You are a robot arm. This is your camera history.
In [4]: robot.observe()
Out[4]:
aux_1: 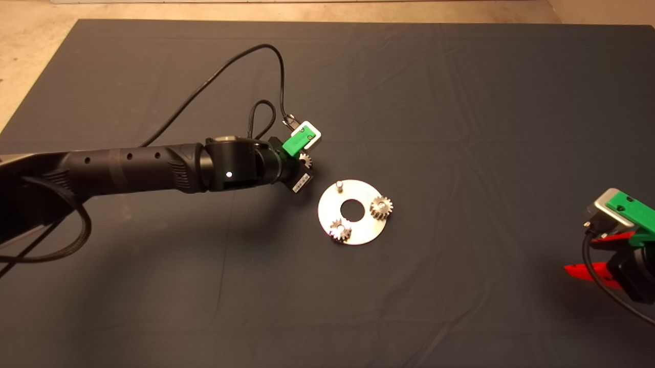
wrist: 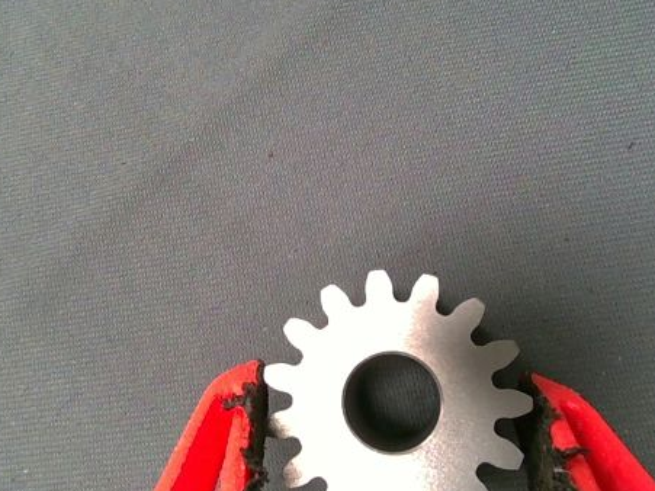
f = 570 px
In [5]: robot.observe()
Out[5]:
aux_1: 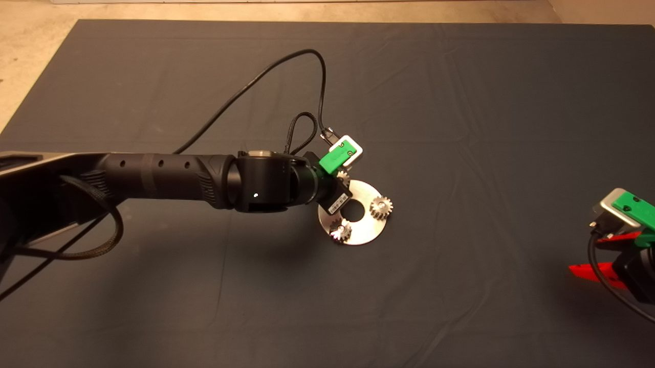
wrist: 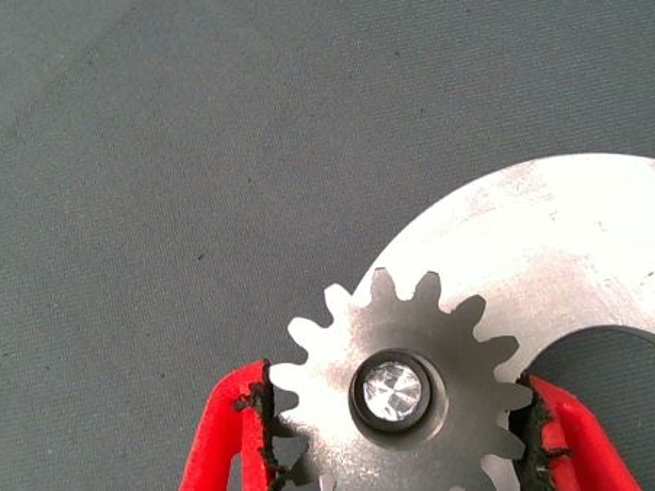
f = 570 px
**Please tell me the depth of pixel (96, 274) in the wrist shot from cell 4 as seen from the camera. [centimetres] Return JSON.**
{"estimate_cm": 12.3}

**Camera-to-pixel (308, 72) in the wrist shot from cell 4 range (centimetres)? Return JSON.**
{"estimate_cm": 12.4}

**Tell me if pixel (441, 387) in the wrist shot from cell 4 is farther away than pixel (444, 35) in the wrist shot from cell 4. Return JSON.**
{"estimate": false}

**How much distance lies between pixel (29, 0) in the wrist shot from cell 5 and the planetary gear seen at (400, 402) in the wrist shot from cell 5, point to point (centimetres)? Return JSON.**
{"estimate_cm": 16.0}

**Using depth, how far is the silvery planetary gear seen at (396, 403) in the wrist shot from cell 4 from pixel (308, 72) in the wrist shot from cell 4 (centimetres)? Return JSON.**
{"estimate_cm": 7.2}

